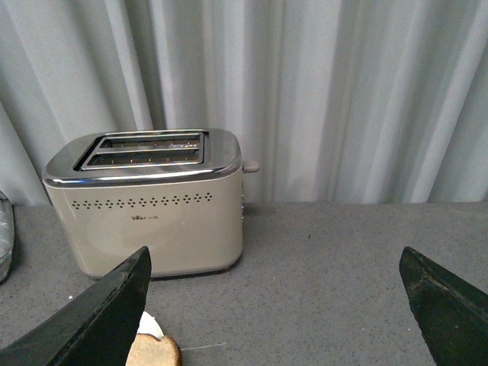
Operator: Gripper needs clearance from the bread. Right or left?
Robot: right
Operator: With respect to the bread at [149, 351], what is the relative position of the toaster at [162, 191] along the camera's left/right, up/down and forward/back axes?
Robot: right 0.5 cm, up 17.4 cm and forward 3.4 cm
